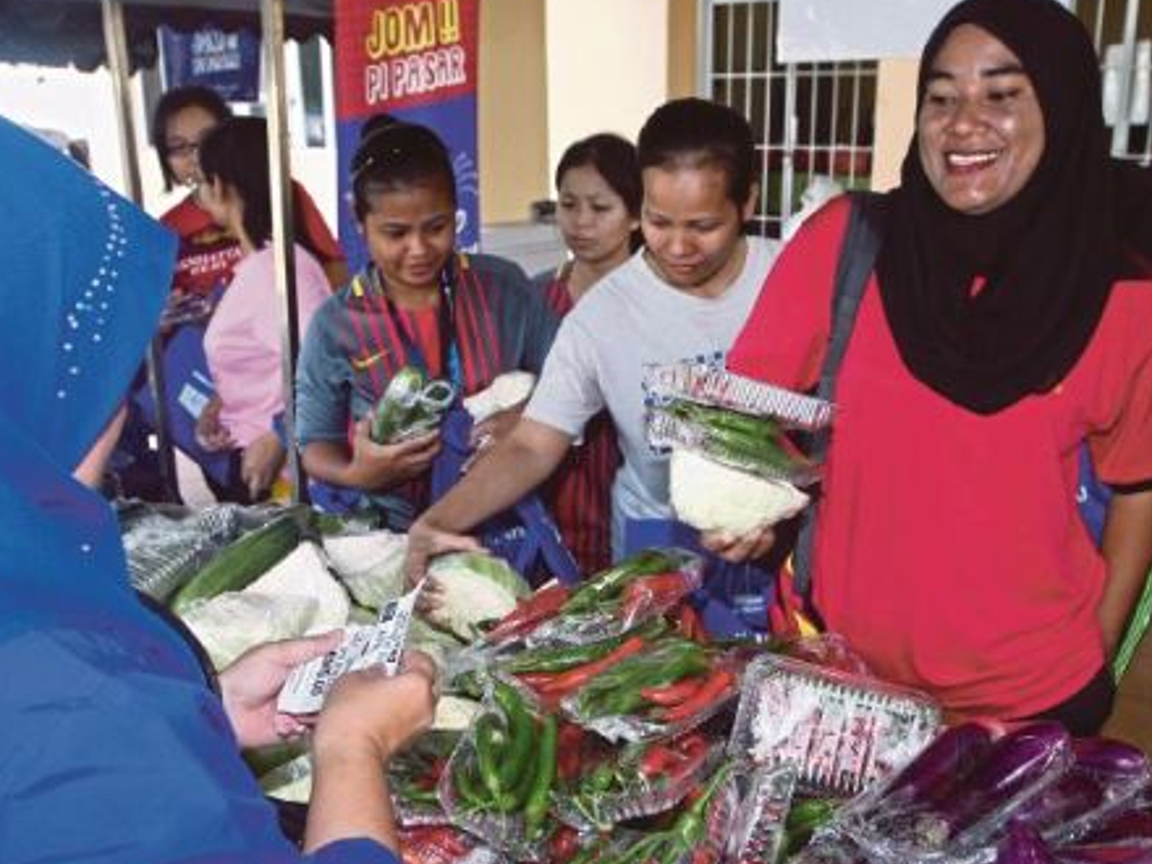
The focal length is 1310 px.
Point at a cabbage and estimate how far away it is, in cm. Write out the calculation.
Pixel: (729, 496)
Endpoints: (671, 483), (797, 511)
Span in pixels = sqrt((797 - 671)**2 + (511 - 483)**2) = 129 px
True span ~ 14.5 cm
Distance from the camera = focal length * true span / span in pixels = 1310 * 14.5 / 129 = 147.2 cm
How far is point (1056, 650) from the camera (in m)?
1.51
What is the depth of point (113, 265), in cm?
75.5
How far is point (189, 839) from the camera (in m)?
0.70
